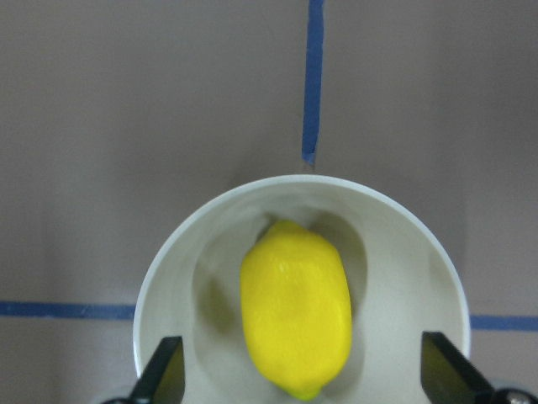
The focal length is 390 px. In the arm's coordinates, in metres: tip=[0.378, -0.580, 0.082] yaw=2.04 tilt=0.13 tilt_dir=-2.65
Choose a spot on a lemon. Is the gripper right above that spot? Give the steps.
Lemon: pixel (296, 306)
Where the gripper would land: (296, 324)
Gap right in the image ≈ 0.000 m
Gap up in the image ≈ 0.008 m
Image right, in the arm's axes = (cos(yaw), sin(yaw)) = (cos(2.04), sin(2.04)) = (-0.452, 0.892)
Image up, in the arm's axes = (-sin(yaw), cos(yaw)) = (-0.892, -0.452)
Move = gap right × image right + gap up × image up = 0.000 × (-0.452, 0.892) + 0.008 × (-0.892, -0.452) = (-0.007, -0.004) m
Goal = tip + move = (0.378, -0.580) + (-0.007, -0.004) = (0.371, -0.584) m
Distance to move = √((-0.007)² + (-0.004)²) = 0.008 m
Lined up (within 0.02 m)? 0.008 < 0.02, so yes
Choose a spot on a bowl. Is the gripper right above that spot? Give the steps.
Bowl: pixel (406, 290)
Where the gripper would land: (296, 324)
Gap right in the image ≈ 0.060 m
Gap up in the image ≈ 0.009 m
Image right, in the arm's axes = (cos(yaw), sin(yaw)) = (cos(2.04), sin(2.04)) = (-0.452, 0.892)
Image up, in the arm's axes = (-sin(yaw), cos(yaw)) = (-0.892, -0.452)
Move = gap right × image right + gap up × image up = 0.060 × (-0.452, 0.892) + 0.009 × (-0.892, -0.452) = (-0.035, 0.049) m
Goal = tip + move = (0.378, -0.580) + (-0.035, 0.049) = (0.343, -0.531) m
Distance to move = √((-0.035)² + 0.049²) = 0.060 m
Lined up (within 0.02 m)? 0.060 ≥ 0.02, so no
